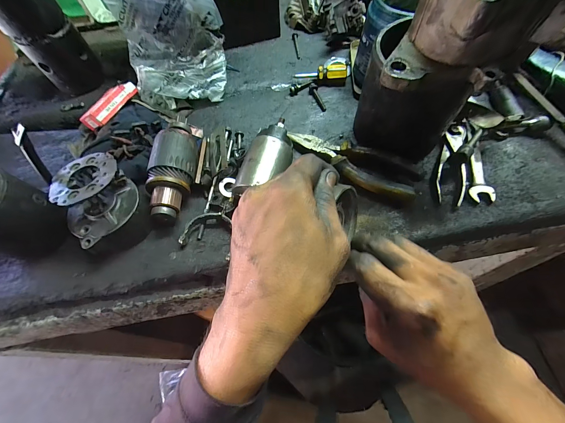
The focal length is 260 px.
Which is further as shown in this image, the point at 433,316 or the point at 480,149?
the point at 480,149

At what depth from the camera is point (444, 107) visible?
278 millimetres

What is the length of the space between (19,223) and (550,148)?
613 mm

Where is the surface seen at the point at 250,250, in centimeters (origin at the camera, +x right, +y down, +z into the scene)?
(-1.9, 2.3, 15.5)

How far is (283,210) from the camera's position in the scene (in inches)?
5.99

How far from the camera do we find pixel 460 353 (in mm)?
162

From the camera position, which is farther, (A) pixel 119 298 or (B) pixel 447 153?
(B) pixel 447 153

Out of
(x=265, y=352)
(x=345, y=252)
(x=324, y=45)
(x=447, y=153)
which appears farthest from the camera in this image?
(x=324, y=45)

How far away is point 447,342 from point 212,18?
0.469m

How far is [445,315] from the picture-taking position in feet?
0.520

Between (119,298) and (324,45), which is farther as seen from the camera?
(324,45)

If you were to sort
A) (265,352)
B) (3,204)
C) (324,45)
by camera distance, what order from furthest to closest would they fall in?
(324,45) → (3,204) → (265,352)

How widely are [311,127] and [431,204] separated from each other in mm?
186

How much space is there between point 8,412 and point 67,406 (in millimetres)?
262

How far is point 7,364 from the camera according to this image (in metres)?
1.013

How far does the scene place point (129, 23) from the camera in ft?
1.224

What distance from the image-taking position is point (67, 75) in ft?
1.314

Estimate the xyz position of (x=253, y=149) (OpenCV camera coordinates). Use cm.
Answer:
(-3.3, -7.1, 29.4)

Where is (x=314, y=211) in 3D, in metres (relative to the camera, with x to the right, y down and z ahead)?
(0.020, 0.000, 0.159)

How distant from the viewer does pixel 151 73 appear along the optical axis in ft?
1.198

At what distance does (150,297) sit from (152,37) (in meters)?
0.375

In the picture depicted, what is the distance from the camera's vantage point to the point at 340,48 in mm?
443

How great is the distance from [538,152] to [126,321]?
54.7 cm
